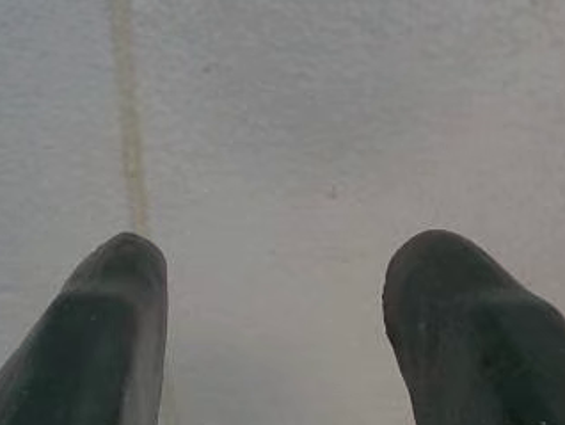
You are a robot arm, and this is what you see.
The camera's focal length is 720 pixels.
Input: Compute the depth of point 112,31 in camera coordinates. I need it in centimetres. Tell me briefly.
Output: Maybe 27.4 cm.
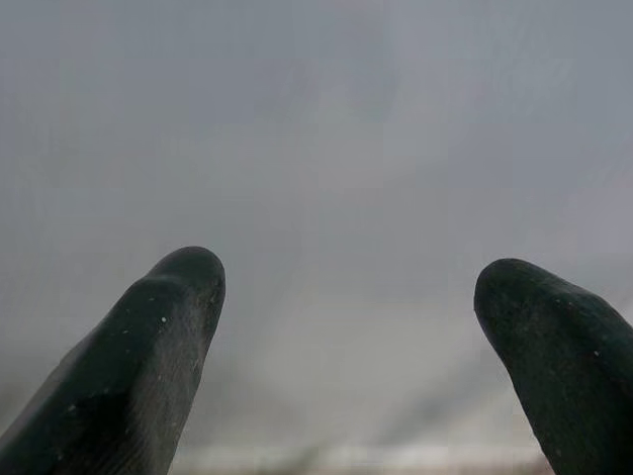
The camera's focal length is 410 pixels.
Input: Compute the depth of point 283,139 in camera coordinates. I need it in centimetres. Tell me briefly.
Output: Maybe 20.5 cm.
